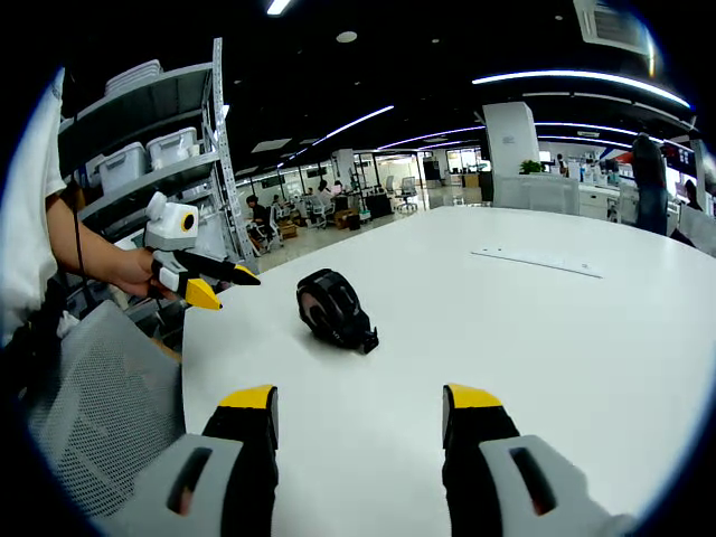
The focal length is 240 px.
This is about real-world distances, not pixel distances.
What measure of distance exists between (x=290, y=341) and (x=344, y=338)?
94 mm

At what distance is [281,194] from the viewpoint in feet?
17.048

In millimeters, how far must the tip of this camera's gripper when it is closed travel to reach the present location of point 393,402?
82

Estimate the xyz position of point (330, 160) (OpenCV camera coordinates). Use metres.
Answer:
(-0.773, -2.824, 5.235)

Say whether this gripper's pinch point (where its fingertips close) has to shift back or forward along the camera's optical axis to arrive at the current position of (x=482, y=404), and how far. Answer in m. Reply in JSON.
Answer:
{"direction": "back", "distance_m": 0.050}

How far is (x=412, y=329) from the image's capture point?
0.919 ft

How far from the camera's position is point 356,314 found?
262mm

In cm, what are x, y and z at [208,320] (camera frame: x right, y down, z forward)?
(-31.8, 9.1, 40.9)

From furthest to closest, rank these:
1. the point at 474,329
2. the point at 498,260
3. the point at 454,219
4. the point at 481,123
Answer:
1. the point at 481,123
2. the point at 454,219
3. the point at 498,260
4. the point at 474,329

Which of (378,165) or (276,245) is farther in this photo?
(378,165)

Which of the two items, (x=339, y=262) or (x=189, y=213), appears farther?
(x=339, y=262)

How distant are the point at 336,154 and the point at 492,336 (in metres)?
5.619

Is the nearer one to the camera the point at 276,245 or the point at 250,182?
the point at 276,245

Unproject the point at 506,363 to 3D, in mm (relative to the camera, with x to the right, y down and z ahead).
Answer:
(142, 85, 191)

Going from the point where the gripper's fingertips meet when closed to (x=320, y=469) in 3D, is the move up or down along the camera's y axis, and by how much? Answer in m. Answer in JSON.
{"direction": "down", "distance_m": 0.084}

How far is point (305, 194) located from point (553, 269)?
558.4cm

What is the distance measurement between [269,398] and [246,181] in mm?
5880

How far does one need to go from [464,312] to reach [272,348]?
262 millimetres

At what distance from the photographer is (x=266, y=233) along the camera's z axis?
4.289m

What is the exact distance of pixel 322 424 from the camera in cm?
17.5

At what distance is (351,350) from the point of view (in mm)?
265

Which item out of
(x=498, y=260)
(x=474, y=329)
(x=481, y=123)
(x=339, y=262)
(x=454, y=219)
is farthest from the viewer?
(x=481, y=123)

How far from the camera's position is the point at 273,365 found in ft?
0.857

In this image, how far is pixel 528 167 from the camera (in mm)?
2463

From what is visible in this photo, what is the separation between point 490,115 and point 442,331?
5500 millimetres

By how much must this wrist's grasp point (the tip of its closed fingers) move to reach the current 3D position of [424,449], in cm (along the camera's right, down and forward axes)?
(4.2, 6.6, 1.1)

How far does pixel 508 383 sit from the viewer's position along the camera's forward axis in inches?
6.64
